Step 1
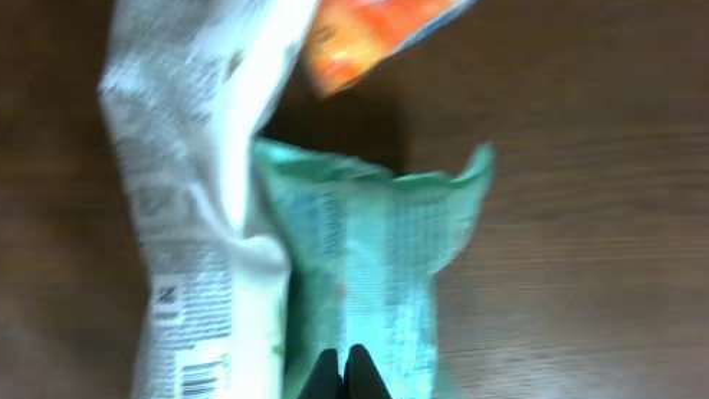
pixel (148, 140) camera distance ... 12.8 cm
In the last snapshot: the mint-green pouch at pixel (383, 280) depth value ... 14.0 cm
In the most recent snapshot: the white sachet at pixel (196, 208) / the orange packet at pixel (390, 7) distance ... 9.0 cm
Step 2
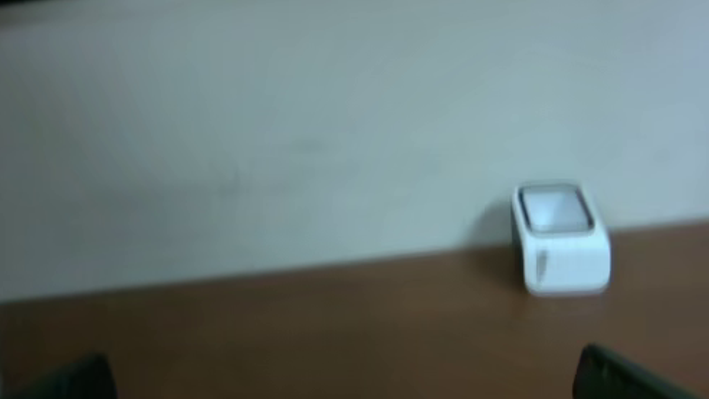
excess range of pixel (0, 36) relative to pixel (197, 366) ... 8.4 cm
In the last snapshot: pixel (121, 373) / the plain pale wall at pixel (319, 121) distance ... 36.3 cm
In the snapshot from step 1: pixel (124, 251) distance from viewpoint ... 17.0 cm
